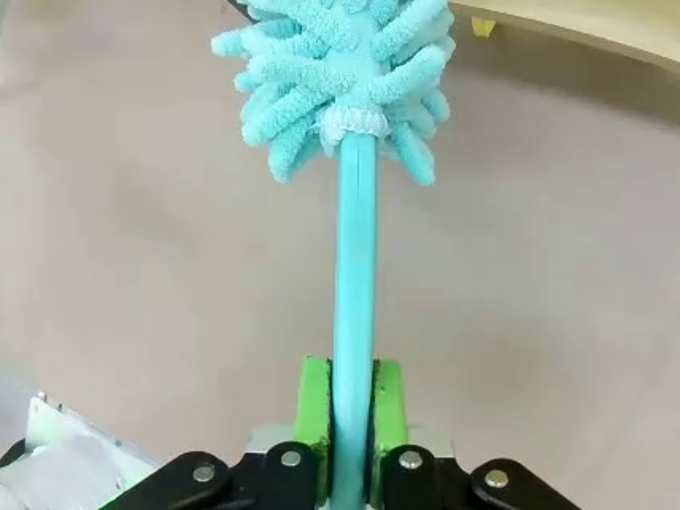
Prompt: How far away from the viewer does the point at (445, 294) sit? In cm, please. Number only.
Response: 43.7

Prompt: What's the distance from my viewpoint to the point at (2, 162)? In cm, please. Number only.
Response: 64.5

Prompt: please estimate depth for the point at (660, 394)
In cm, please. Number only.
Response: 37.3

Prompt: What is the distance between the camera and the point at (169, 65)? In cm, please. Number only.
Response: 53.8

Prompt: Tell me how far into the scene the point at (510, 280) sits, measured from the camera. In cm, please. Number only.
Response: 41.8

